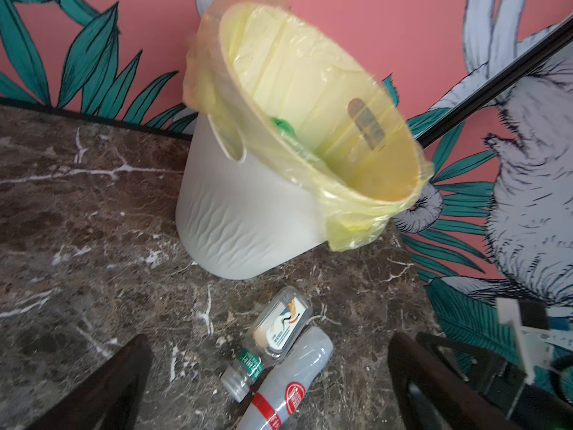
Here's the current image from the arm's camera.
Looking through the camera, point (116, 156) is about 401 mm away.
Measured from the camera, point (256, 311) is 424 mm away.
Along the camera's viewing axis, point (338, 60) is 352 mm out.
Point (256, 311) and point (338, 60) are 395 mm apart.
